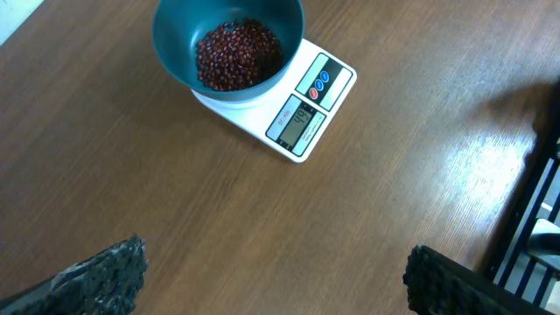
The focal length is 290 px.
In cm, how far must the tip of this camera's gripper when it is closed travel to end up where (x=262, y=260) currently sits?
27.8

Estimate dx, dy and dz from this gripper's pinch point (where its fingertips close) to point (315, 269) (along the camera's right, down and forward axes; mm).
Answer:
(44, 105, 257)

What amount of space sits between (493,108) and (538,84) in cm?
7.9

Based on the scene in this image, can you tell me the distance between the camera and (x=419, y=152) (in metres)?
0.38

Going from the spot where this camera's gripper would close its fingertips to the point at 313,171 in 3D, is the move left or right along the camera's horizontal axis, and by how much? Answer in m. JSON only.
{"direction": "right", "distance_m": 0.045}

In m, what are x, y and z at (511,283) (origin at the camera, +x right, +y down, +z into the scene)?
(0.272, 0.148, 0.332)

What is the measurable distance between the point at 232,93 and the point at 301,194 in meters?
0.16

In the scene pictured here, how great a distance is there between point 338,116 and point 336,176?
8.3 centimetres

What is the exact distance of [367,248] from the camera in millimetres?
357

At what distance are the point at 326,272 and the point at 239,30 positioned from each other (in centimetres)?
33.2

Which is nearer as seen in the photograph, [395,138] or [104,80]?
[395,138]

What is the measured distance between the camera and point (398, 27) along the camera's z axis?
42.3cm

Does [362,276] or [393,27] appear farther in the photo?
[393,27]

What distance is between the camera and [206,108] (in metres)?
0.40

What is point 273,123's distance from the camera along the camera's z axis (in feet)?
1.22

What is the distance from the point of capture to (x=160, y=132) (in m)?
0.40

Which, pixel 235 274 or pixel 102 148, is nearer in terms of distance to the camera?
pixel 235 274

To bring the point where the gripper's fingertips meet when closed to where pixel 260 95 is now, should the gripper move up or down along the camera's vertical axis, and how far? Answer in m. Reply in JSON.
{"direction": "up", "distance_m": 0.109}

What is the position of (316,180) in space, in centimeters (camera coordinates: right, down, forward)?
(4.7, 3.0, 37.6)

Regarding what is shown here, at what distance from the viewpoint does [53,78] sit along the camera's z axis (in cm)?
41.7

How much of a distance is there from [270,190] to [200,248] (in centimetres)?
11.6

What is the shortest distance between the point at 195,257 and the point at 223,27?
30.3 centimetres

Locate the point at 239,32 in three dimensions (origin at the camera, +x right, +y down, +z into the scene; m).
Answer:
(-0.055, -0.166, 0.375)

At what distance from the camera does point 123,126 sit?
39.8cm

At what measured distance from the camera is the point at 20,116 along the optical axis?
0.41 meters
